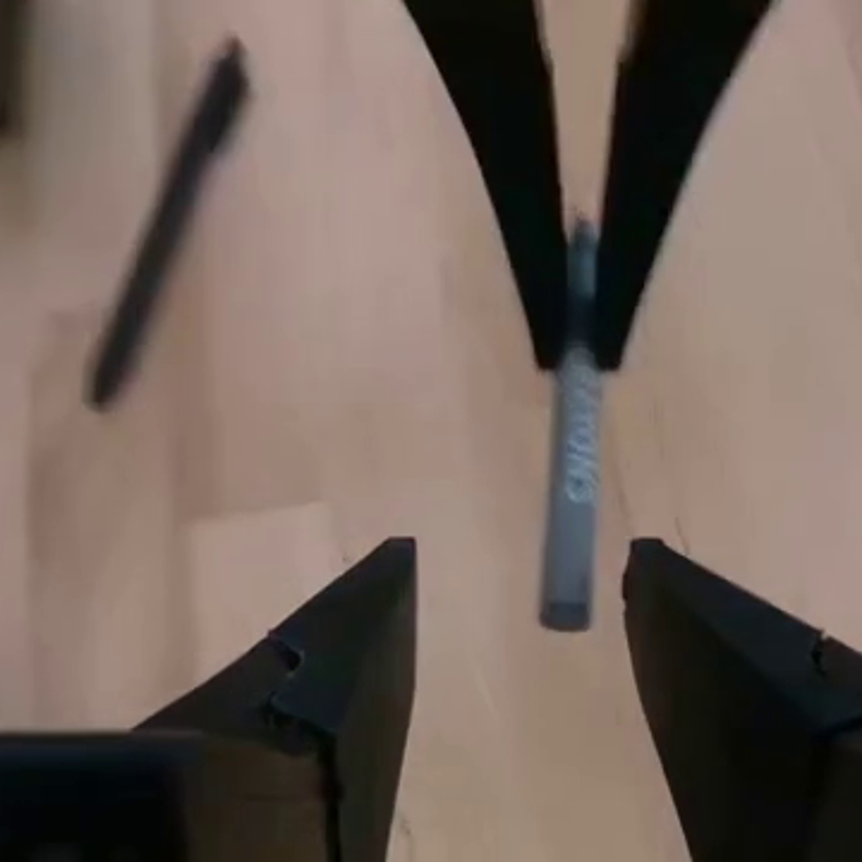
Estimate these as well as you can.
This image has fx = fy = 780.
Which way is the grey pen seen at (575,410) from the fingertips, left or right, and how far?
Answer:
0.9 centimetres right
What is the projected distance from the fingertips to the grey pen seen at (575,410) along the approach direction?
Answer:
roughly 2.7 centimetres
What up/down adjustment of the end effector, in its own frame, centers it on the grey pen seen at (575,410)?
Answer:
1.4 centimetres up
